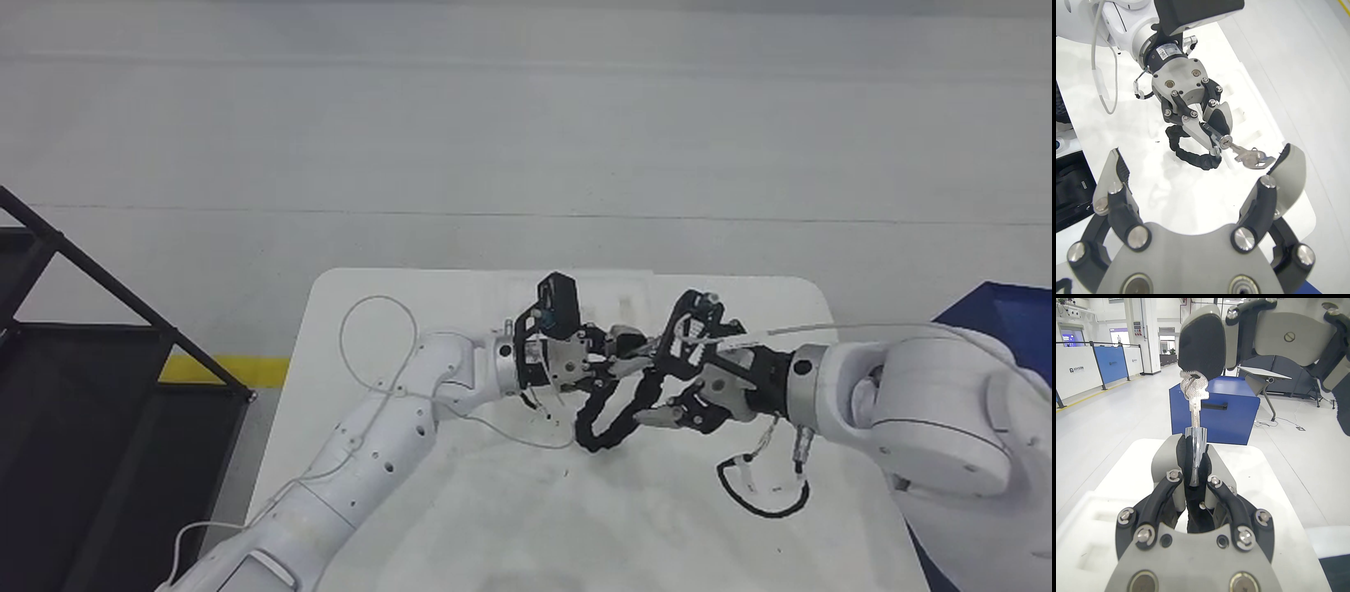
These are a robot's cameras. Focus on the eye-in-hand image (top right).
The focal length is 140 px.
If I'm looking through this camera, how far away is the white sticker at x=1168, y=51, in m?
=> 0.18 m
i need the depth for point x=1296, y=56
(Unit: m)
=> 1.37 m
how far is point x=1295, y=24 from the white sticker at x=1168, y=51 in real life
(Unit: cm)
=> 204 cm
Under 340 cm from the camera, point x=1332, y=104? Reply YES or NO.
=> YES
